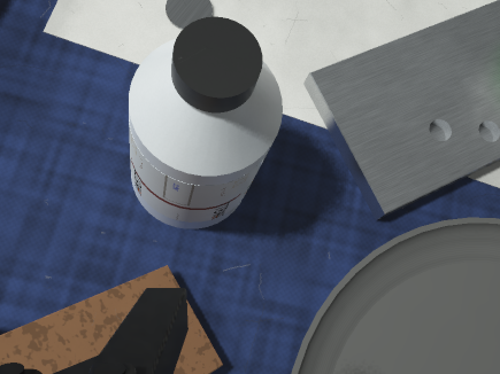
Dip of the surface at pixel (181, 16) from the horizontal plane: 0°
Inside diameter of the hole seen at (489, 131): 12 mm
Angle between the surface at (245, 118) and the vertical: 33°
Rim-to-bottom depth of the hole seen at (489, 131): 8 mm
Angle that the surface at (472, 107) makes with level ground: 0°
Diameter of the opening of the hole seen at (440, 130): 13 mm
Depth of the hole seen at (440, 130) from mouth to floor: 8 mm
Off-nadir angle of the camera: 18°
